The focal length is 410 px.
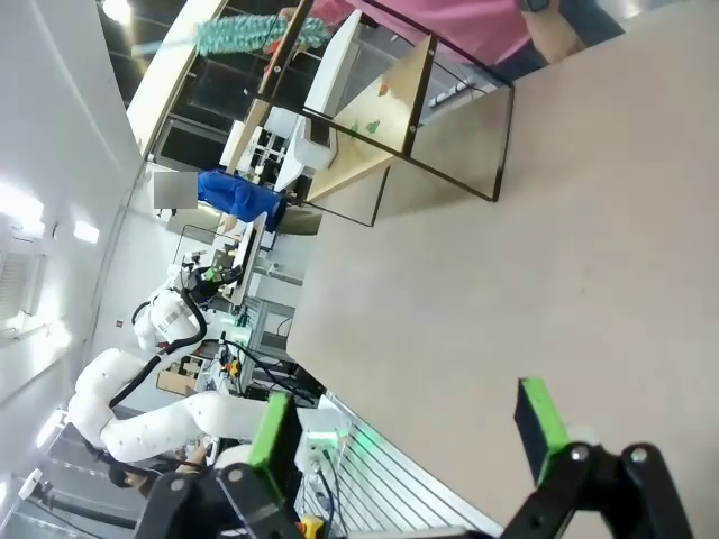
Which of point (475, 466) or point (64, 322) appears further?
point (64, 322)

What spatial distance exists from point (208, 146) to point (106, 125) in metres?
1.67

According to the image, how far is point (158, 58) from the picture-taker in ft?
13.32

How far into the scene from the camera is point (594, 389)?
0.32 metres

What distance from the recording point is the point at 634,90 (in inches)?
13.40

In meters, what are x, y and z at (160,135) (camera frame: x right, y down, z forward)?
(-2.401, -1.815, 4.535)

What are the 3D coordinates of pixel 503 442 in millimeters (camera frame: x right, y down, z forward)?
(167, 178, 402)

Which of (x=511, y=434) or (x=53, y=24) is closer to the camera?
(x=511, y=434)

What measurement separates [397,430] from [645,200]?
0.47 meters

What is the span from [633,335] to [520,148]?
31.0 cm

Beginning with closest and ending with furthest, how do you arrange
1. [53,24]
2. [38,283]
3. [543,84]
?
1. [543,84]
2. [53,24]
3. [38,283]

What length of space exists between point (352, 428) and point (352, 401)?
24.2cm

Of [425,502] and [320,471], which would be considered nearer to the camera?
[425,502]

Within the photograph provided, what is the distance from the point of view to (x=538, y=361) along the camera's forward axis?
1.302 feet

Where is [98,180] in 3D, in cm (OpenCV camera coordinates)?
(-258.0, -101.6, 353.5)

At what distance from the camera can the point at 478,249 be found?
1.780 ft

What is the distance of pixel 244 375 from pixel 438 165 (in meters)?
1.91

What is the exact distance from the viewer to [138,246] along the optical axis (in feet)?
15.24

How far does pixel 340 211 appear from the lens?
108.8 centimetres

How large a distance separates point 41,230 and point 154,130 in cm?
225.0

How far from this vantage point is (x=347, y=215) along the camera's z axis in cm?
103.6

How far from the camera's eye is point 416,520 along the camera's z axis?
62.1 centimetres

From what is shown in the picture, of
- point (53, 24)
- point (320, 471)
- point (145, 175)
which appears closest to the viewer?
point (320, 471)
